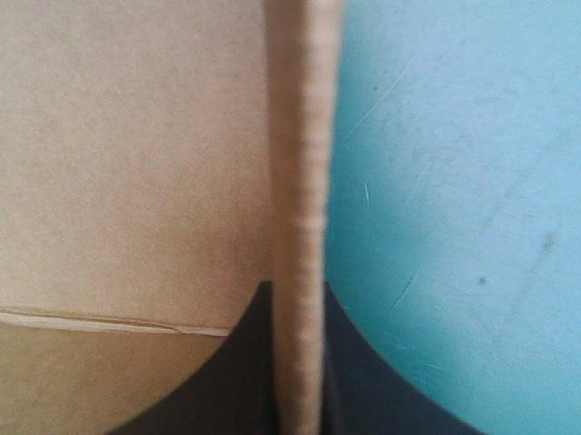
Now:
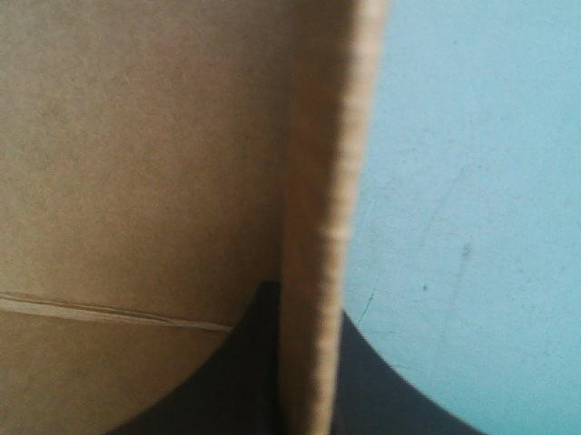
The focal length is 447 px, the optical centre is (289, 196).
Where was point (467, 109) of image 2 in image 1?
[577, 50]
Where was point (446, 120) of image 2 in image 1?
[543, 64]
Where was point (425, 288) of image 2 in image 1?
[482, 281]
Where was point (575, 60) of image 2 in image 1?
out of view
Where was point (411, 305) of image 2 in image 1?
[461, 299]
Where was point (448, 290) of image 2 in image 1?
[513, 287]
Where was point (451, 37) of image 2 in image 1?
out of view
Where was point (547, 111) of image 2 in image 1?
out of view
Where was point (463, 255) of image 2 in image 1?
[541, 245]
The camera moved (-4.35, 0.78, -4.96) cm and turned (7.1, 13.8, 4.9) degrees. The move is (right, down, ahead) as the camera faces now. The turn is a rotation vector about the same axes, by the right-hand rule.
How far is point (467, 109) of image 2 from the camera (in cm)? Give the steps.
In image 1: (577, 50)
Lens distortion: small
With the camera's turn undone = (577, 50) rotated by (-7.1, -13.8, -4.9) degrees = (428, 105)
Shift in x = 428 − 467 = -39 px
Pixels from centre = 428 − 289 = 139 px
Depth = (focal length × move right − pixels from centre × move ahead) ÷ shift = (447 × (-4.35) − 139 × (-4.96)) ÷ (-39) = (-1944.45 − (-689.44)) ÷ (-39) = -1255.01 ÷ (-39) = 32.2 cm
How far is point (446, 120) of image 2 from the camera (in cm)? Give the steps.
In image 1: (543, 64)
Lens distortion: small
With the camera's turn undone = (543, 64) rotated by (-7.1, -13.8, -4.9) degrees = (403, 118)
Shift in x = 403 − 446 = -43 px
Pixels from centre = 403 − 289 = 114 px
Depth = (focal length × move right − pixels from centre × move ahead) ÷ shift = (447 × (-4.35) − 114 × (-4.96)) ÷ (-43) = (-1944.45 − (-565.44)) ÷ (-43) = -1379.01 ÷ (-43) = 32.1 cm
